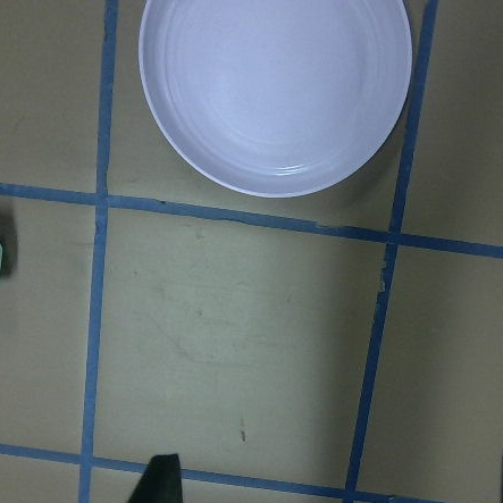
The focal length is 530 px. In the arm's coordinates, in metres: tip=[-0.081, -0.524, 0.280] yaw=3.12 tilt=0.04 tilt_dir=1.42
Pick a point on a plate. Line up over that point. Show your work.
Plate: at (277, 95)
Spot straight below the gripper: (315, 289)
Gap right in the picture ≈ -0.028 m
Gap up in the picture ≈ 0.156 m
Picture right, in the arm's axes = (cos(yaw), sin(yaw)) = (cos(3.12), sin(3.12)) = (-1.000, 0.022)
Picture up, in the arm's axes = (-sin(yaw), cos(yaw)) = (-0.022, -1.000)
Move = gap right * picture right + gap up * picture up = -0.028 * (-1.000, 0.022) + 0.156 * (-0.022, -1.000) = (0.025, -0.157) m
Goal = tip + move = (-0.081, -0.524) + (0.025, -0.157) = (-0.056, -0.681) m
Distance to move = sqrt(0.025^2 + (-0.157)^2) = 0.159 m
Lined up before moving (within 0.02 m)? 0.159 >= 0.02, so no
